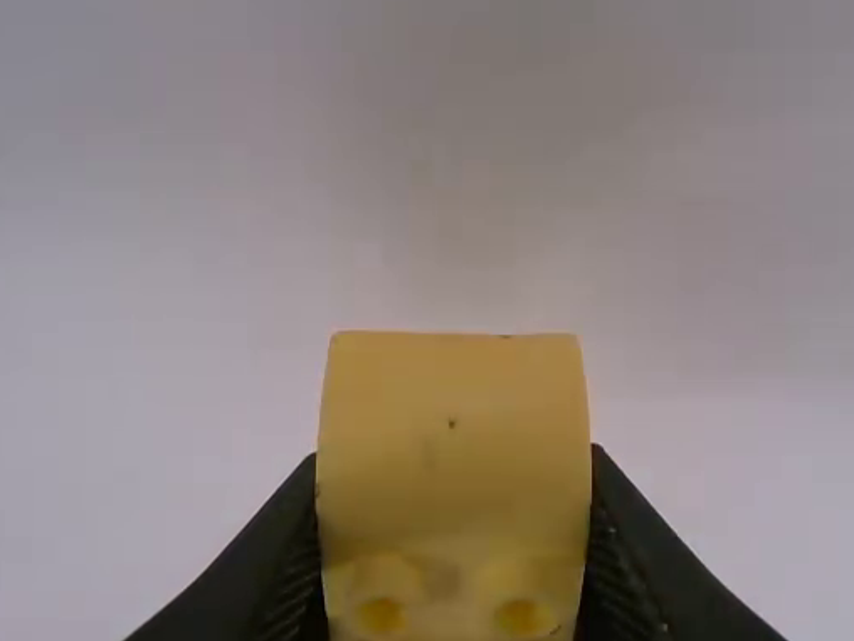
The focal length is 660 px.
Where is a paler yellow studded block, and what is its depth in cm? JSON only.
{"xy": [456, 466], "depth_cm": 7.9}
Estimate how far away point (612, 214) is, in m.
0.129
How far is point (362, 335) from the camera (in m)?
0.094
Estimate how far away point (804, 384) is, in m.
0.146
